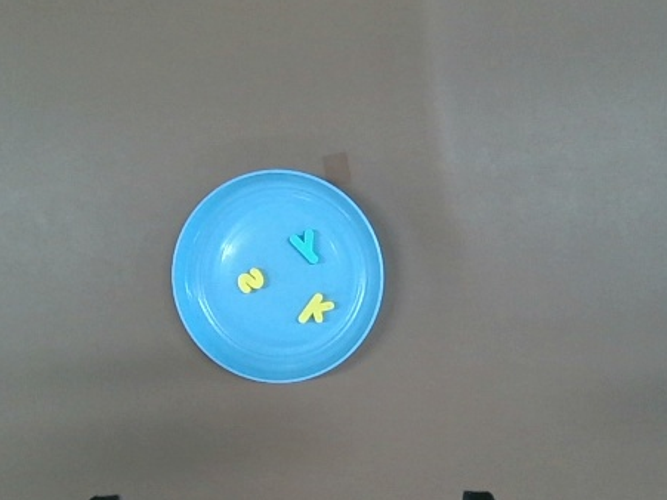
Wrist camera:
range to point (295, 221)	55 cm.
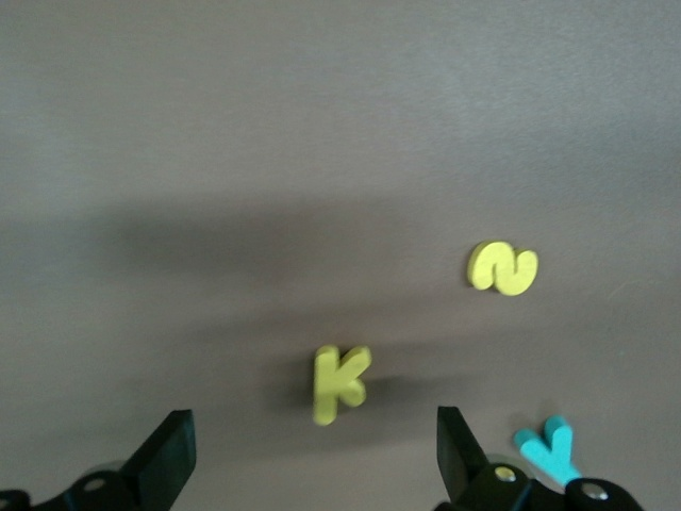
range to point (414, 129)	16 cm.
